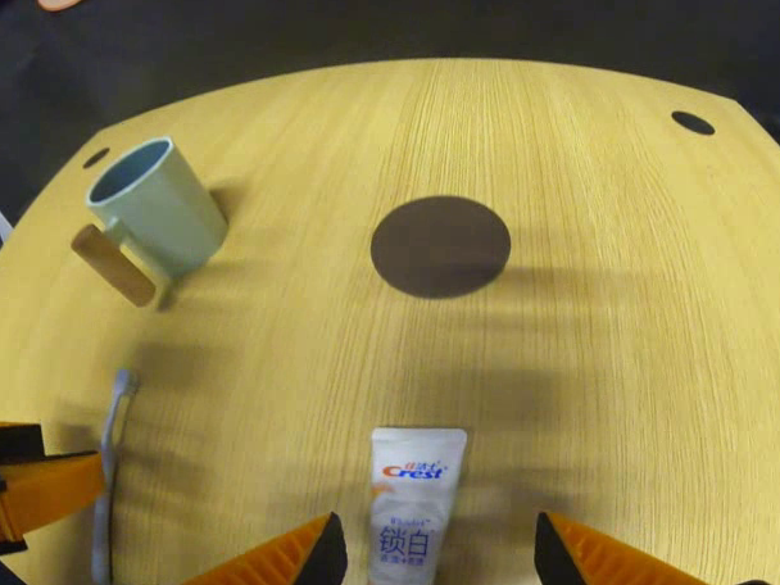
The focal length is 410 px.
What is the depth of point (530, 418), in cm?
20.3
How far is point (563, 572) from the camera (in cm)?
10.9
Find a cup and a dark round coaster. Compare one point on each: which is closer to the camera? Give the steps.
Cup: at (153, 205), depth ≈ 18.8 cm
Dark round coaster: at (438, 237), depth ≈ 25.0 cm
Comparison: 18.8 < 25.0
Answer: cup
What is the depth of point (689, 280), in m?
0.23
